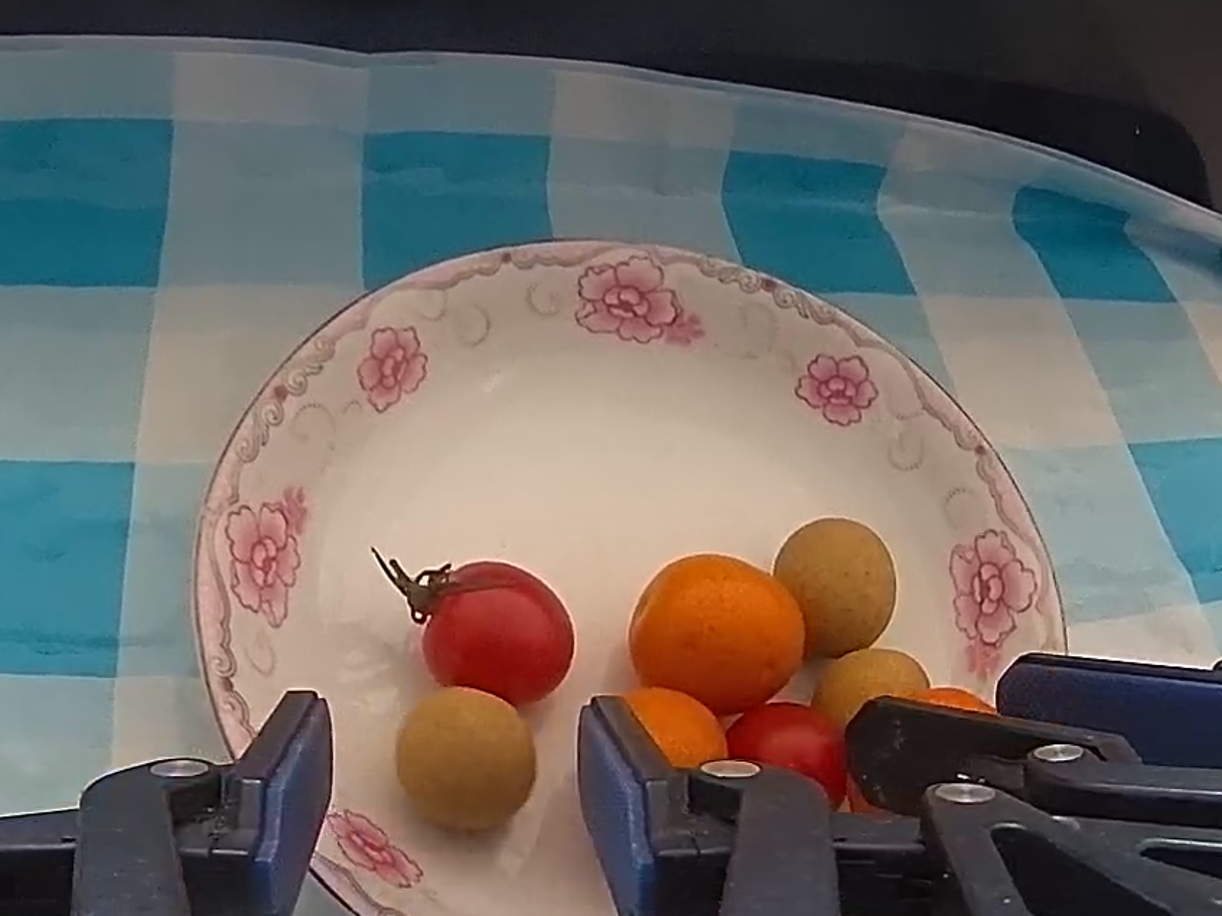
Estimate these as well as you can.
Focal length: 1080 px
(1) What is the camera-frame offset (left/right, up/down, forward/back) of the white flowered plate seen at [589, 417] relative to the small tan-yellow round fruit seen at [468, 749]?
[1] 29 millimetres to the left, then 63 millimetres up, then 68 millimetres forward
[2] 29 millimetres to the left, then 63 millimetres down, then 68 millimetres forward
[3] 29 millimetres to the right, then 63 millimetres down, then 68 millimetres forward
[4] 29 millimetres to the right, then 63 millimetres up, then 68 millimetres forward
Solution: [4] 29 millimetres to the right, then 63 millimetres up, then 68 millimetres forward
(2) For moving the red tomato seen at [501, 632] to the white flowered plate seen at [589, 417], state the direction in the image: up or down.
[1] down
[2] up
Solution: [2] up
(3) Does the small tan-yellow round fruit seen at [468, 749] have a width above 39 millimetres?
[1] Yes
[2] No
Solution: [2] No
